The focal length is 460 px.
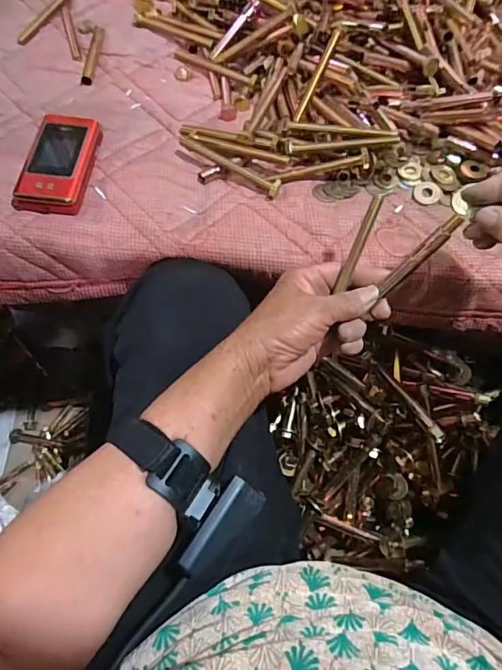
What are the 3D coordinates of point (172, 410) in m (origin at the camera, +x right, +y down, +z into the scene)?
(-0.053, 0.051, 0.312)

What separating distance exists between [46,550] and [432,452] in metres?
0.35

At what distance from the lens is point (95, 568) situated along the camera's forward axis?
0.843 ft

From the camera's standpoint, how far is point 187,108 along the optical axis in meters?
0.49

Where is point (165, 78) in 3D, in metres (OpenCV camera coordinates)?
(-0.094, -0.281, 0.503)

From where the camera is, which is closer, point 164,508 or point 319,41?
point 164,508

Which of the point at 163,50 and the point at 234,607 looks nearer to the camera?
the point at 234,607

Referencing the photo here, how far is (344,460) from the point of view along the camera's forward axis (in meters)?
0.50

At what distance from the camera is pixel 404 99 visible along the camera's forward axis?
0.47 metres

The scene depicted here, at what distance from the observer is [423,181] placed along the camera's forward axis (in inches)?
17.66

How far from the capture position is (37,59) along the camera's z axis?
1.673 feet

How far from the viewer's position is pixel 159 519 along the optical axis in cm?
28.4

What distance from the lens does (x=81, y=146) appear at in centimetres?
43.2

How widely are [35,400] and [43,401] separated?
1.5 centimetres

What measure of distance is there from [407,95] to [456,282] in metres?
0.21

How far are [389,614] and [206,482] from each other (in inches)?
5.78

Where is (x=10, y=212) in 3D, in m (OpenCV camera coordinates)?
(-0.218, -0.111, 0.417)

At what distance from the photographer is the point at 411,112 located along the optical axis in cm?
46.5

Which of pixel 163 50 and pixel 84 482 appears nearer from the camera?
pixel 84 482

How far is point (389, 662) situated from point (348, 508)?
0.23 meters

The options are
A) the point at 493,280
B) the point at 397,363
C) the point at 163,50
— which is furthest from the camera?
the point at 163,50

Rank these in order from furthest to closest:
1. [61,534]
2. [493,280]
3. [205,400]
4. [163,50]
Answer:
[163,50]
[493,280]
[205,400]
[61,534]

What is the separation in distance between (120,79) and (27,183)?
7.11 inches
